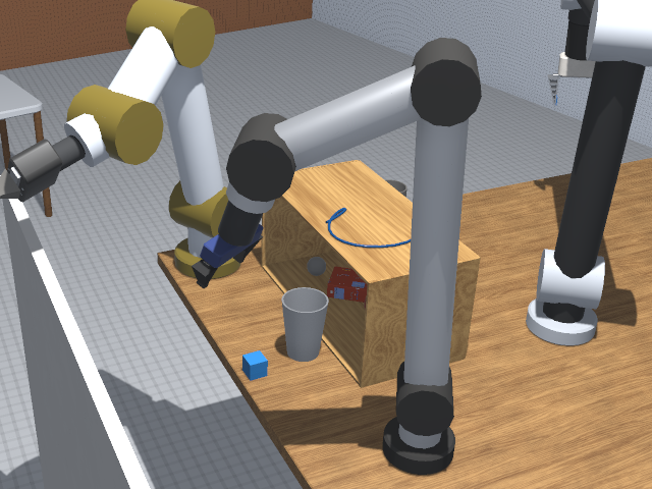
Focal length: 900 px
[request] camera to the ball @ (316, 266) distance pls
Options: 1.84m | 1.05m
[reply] 1.84m
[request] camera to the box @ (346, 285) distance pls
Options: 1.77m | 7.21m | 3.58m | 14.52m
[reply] 1.77m
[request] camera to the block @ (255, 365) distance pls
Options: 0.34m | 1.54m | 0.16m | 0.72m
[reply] 1.54m
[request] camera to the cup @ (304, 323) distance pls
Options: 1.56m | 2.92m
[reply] 1.56m
